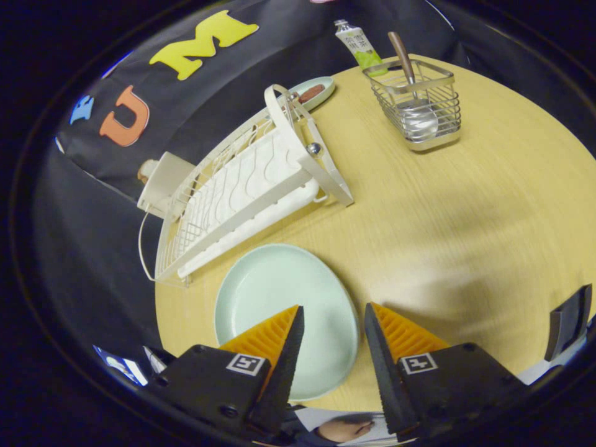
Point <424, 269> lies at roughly 13.4 centimeters from the camera.
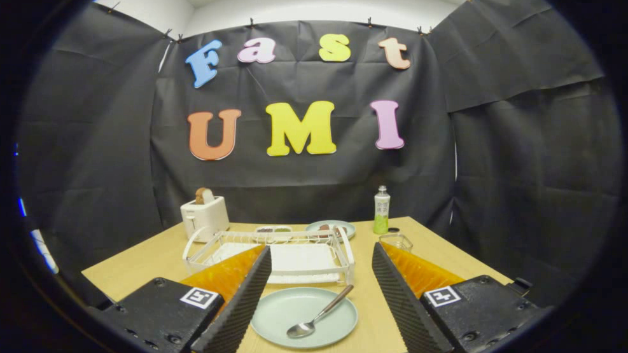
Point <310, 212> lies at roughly 101.7 centimeters from the camera.
